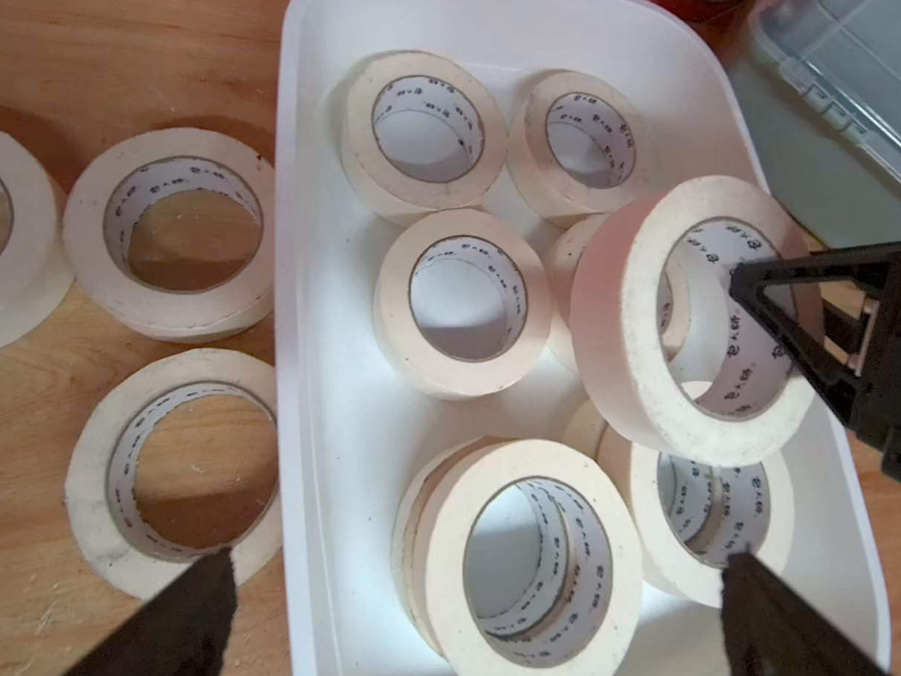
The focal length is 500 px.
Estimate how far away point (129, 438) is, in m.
0.25
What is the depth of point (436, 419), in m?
0.32
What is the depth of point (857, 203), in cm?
40.8
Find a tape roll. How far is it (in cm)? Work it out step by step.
Pixel: (164, 162)
Edge pixels: (168, 129), (168, 340)
Apparent size = 340 - 129 = 211 px
True size ≈ 11.8 cm
Distance = focal length · true size / apparent size = 500 · 11.8 / 211 = 28.0 cm
